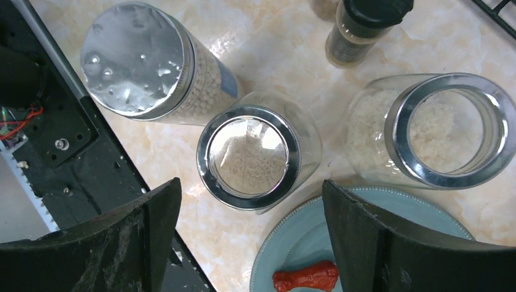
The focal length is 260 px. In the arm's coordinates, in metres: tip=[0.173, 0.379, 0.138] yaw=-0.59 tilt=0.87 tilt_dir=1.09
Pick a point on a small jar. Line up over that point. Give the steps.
Small jar: pixel (158, 80)
Spot straight below the gripper: (256, 179)
Gap right in the picture ≈ -0.041 m
Gap up in the picture ≈ 0.053 m
Picture right, in the arm's axes = (cos(yaw), sin(yaw)) = (cos(-0.59), sin(-0.59)) = (0.831, -0.556)
Picture up, in the arm's axes = (-sin(yaw), cos(yaw)) = (0.556, 0.831)
Move = gap right × picture right + gap up × picture up = -0.041 × (0.831, -0.556) + 0.053 × (0.556, 0.831) = (-0.005, 0.067) m
Goal = tip + move = (0.173, 0.379) + (-0.005, 0.067) = (0.168, 0.446) m
Length of the move = √((-0.005)² + 0.067²) = 0.067 m
Lined up already (within 0.02 m)? 0.067 ≥ 0.02, so no
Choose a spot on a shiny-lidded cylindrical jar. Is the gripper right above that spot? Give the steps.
Shiny-lidded cylindrical jar: pixel (429, 137)
Spot straight below the gripper: (256, 179)
Gap right in the picture ≈ 0.105 m
Gap up in the picture ≈ 0.027 m
Picture right, in the arm's axes = (cos(yaw), sin(yaw)) = (cos(-0.59), sin(-0.59)) = (0.831, -0.556)
Picture up, in the arm's axes = (-sin(yaw), cos(yaw)) = (0.556, 0.831)
Move = gap right × picture right + gap up × picture up = 0.105 × (0.831, -0.556) + 0.027 × (0.556, 0.831) = (0.102, -0.036) m
Goal = tip + move = (0.173, 0.379) + (0.102, -0.036) = (0.275, 0.343) m
Length of the move = √(0.102² + (-0.036)²) = 0.108 m
Lined up (within 0.02 m)? 0.108 ≥ 0.02, so no
